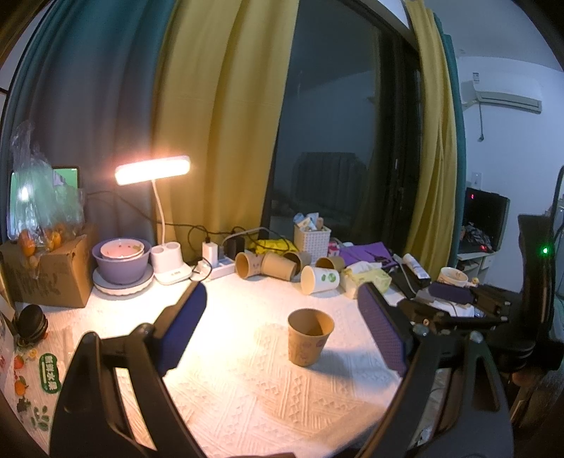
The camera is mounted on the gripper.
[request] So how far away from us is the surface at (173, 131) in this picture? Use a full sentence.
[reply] The distance between the lens and the surface at (173, 131) is 0.451 meters.
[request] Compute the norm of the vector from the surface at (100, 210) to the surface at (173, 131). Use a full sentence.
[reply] The straight-line distance between the surface at (100, 210) and the surface at (173, 131) is 0.306 meters.
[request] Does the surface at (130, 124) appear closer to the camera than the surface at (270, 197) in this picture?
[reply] yes
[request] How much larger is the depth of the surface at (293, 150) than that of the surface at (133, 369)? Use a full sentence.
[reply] How much farther the surface at (293, 150) is than the surface at (133, 369) from the camera: 0.870 meters.
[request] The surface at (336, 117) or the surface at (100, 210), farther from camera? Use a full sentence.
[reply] Seen from the camera, of the surface at (336, 117) and the surface at (100, 210) the further one is the surface at (336, 117).
